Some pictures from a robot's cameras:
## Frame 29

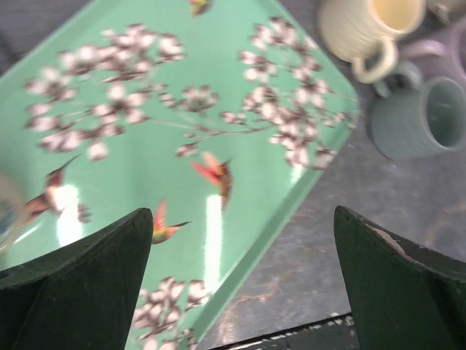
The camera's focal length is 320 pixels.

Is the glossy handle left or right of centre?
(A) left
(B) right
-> (B)
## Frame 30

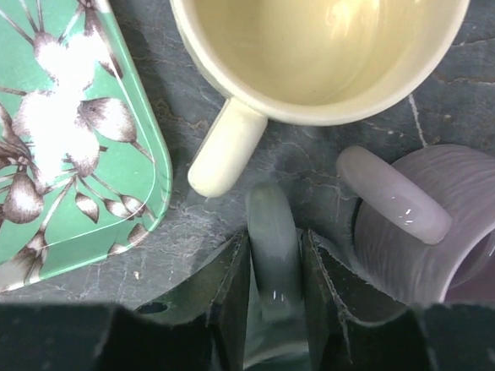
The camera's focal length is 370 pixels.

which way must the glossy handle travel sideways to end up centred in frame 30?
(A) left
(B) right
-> (A)
